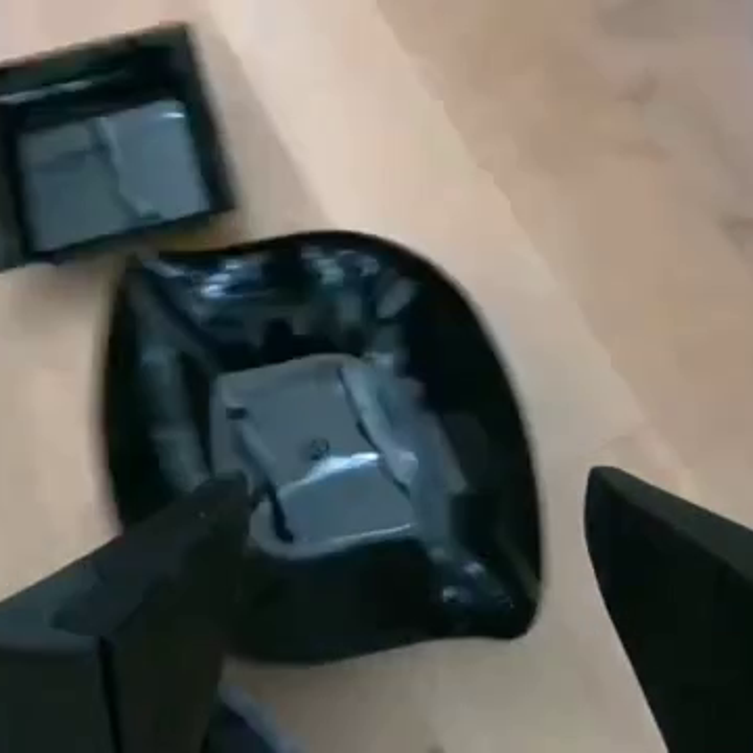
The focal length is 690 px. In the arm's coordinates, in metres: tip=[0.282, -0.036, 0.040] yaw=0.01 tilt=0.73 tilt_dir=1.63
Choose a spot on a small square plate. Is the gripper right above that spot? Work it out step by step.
Small square plate: pixel (99, 162)
Where the gripper would land: (398, 543)
Error right in the picture ≈ -0.080 m
Error up in the picture ≈ 0.101 m
Picture right, in the arm's axes = (cos(yaw), sin(yaw)) = (cos(0.01), sin(0.01)) = (1.000, 0.010)
Picture up, in the arm's axes = (-sin(yaw), cos(yaw)) = (-0.010, 1.000)
Move = error right × picture right + error up × picture up = -0.080 × (1.000, 0.010) + 0.101 × (-0.010, 1.000) = (-0.081, 0.100) m
Target = tip + move = (0.282, -0.036) + (-0.081, 0.100) = (0.201, 0.064) m
Length of the move = √((-0.081)² + 0.100²) = 0.129 m
Lined up (within 0.02 m)? 0.129 ≥ 0.02, so no
